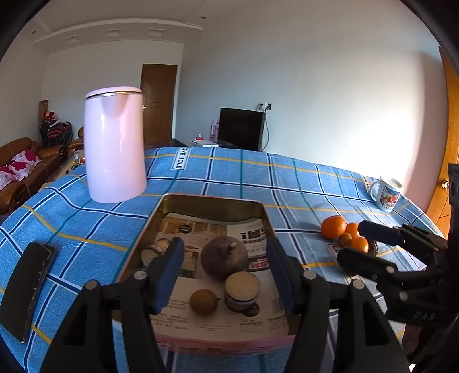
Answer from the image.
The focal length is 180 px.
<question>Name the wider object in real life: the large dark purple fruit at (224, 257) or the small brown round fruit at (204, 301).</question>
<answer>large dark purple fruit</answer>
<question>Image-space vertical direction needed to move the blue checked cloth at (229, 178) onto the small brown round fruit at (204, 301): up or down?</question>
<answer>down</answer>
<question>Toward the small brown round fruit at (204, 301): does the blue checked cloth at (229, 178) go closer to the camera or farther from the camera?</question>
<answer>closer</answer>
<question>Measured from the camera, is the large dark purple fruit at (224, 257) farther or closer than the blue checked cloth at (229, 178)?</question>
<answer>closer</answer>
